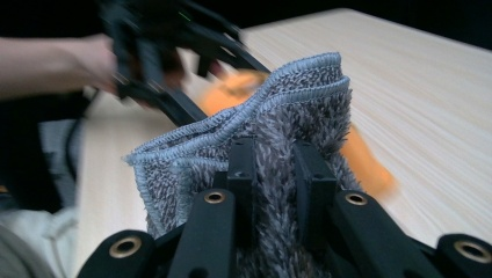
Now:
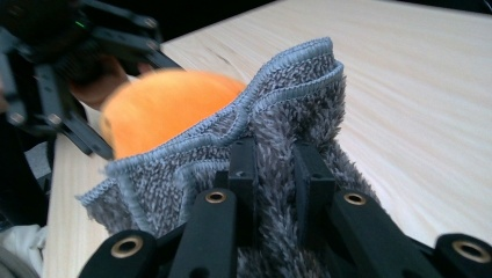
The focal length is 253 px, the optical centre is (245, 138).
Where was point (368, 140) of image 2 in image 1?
[415, 170]
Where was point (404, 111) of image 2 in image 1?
[450, 145]
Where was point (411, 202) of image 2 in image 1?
hidden
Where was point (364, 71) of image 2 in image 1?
[405, 97]
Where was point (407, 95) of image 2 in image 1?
[452, 128]
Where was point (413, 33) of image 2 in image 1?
[451, 64]
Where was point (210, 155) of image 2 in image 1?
moved
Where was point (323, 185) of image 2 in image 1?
on the gripper
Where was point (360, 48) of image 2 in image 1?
[398, 72]
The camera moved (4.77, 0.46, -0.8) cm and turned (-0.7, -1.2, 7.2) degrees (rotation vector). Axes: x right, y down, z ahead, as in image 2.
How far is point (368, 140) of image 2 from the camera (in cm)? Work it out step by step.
In image 1: (415, 170)
Lens distortion: small
Corrected for the turn = (415, 170) rotated by (0.7, 1.2, -7.2) degrees = (425, 145)
Parallax in x = 425 − 368 = 57 px
Pixels from centre = 425 − 245 = 180 px
Depth = (focal length × move right − pixels from centre × move ahead) / parallax = (253 × 4.77 − 180 × (-0.8)) / 57 = (1206.81 − (-144)) / 57 = 1350.81 / 57 = 23.7 cm
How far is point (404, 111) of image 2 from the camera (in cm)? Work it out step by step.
In image 1: (450, 145)
Lens distortion: small
Corrected for the turn = (450, 145) rotated by (0.7, 1.2, -7.2) degrees = (458, 115)
Parallax in x = 458 − 404 = 54 px
Pixels from centre = 458 − 245 = 213 px
Depth = (focal length × move right − pixels from centre × move ahead) / parallax = (253 × 4.77 − 213 × (-0.8)) / 54 = (1206.81 − (-170.4)) / 54 = 1377.21 / 54 = 25.5 cm
